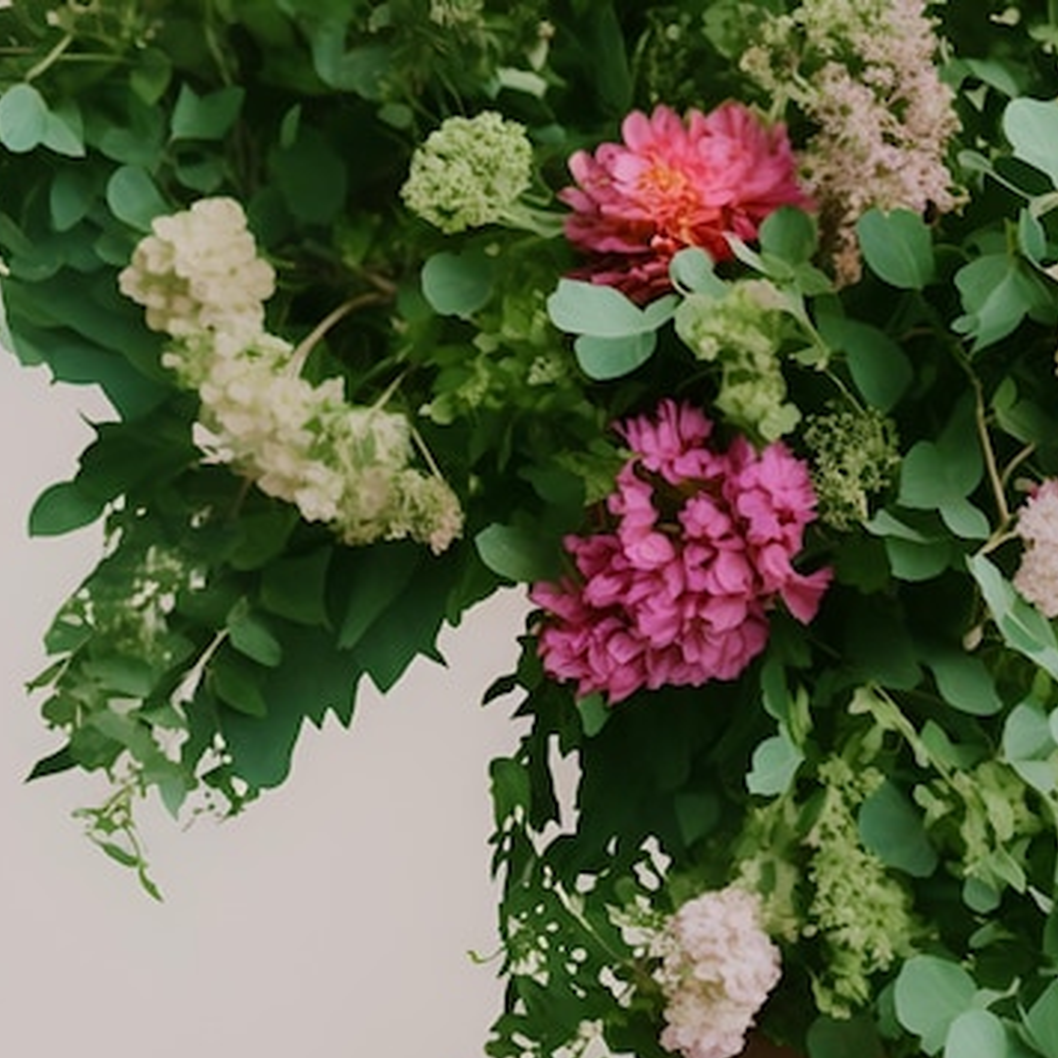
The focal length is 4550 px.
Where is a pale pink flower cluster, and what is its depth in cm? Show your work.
Position in the image: (274, 390)
Endpoints: (147, 236), (432, 548)
Apparent size = √((432 − 147)² + (548 − 236)²) = 423 px
Real size ≈ 19.7 cm
Depth = focal length × real size ÷ apparent size = 4550 × 19.7 ÷ 423 = 211.9 cm
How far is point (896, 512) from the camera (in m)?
2.116
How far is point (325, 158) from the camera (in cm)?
216.9
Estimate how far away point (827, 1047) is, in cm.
215.6
